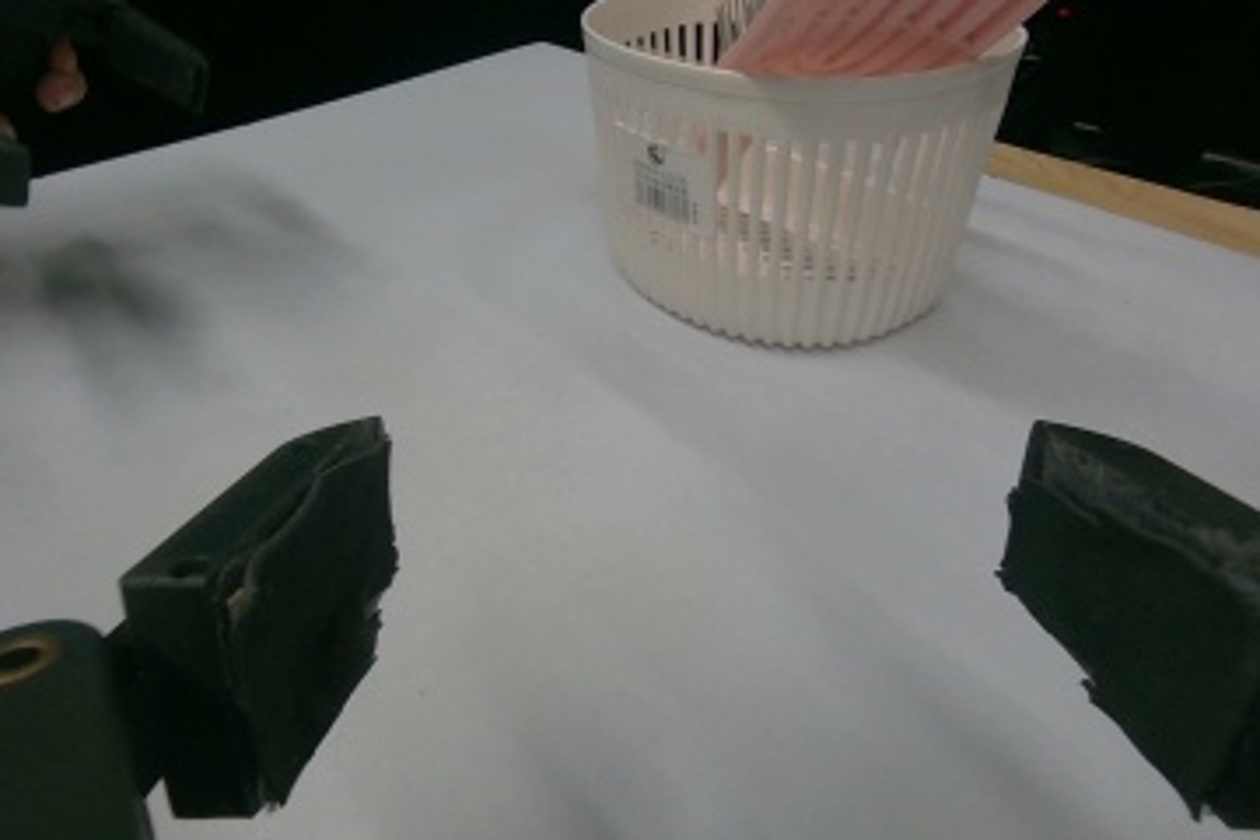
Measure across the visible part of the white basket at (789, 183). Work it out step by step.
True size ≈ 13.6 cm
Opposite edges: (600, 158), (972, 196)
Size in pixels = √((972 - 600)² + (196 - 158)²) = 374 px
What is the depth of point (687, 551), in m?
0.22
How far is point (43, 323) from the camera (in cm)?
33.4
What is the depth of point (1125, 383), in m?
0.27
